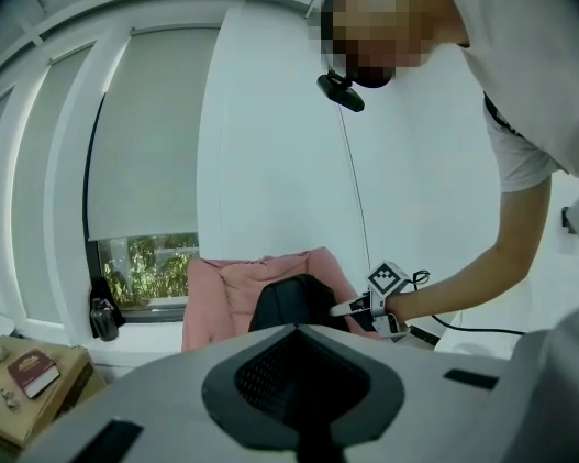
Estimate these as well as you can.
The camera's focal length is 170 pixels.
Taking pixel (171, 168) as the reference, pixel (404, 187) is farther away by 29 centimeters.
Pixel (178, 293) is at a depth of 86 centimeters.
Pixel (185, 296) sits 87 centimeters from the camera.
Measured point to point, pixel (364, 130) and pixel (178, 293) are 152 centimeters apart.
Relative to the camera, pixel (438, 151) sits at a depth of 95 centimeters.
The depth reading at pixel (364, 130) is 90 centimeters.
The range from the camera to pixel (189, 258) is 86 centimeters.
